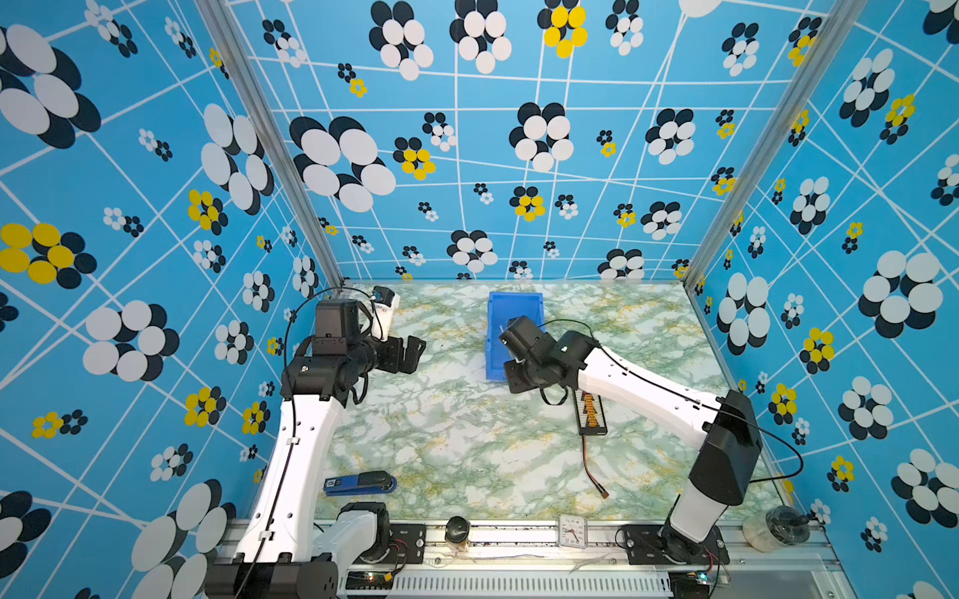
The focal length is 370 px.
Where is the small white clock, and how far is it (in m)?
(573, 529), 0.755 m
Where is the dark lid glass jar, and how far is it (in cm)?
(457, 528), 67.8 cm
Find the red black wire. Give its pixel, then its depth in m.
(600, 489), 0.816 m
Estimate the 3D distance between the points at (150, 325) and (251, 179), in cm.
40.1
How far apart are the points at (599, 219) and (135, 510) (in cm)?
116.0
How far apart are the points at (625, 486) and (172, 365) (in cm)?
92.1
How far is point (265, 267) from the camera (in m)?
0.88
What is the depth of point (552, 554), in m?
0.75
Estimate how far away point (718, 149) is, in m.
0.92
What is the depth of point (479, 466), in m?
0.85
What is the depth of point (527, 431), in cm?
90.6
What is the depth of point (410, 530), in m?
0.76
